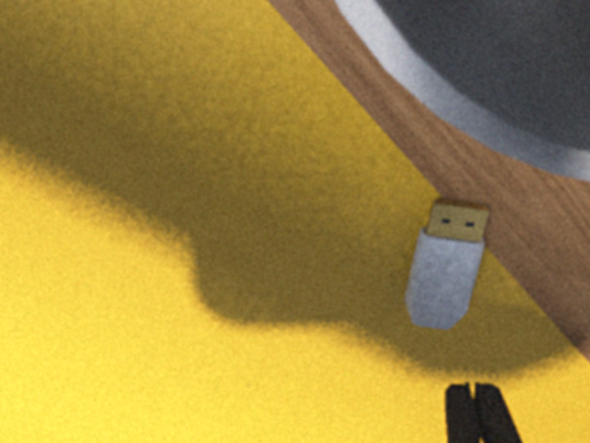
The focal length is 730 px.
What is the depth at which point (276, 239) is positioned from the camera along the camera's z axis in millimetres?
196

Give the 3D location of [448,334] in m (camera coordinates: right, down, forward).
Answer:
(0.044, 0.032, 0.207)

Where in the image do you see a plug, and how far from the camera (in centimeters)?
(445, 262), 18.5 centimeters

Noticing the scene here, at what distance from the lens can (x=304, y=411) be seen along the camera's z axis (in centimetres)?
22.3

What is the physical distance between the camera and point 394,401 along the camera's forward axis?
0.718ft

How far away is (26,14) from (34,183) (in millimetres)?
44

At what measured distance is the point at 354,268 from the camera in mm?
199

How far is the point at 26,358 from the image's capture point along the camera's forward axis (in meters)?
0.220

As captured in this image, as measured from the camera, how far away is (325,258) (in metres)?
0.198

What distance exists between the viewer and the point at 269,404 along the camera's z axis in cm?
22.2

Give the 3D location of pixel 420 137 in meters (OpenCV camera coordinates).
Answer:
(0.031, -0.021, 0.178)

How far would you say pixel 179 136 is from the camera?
0.185 metres
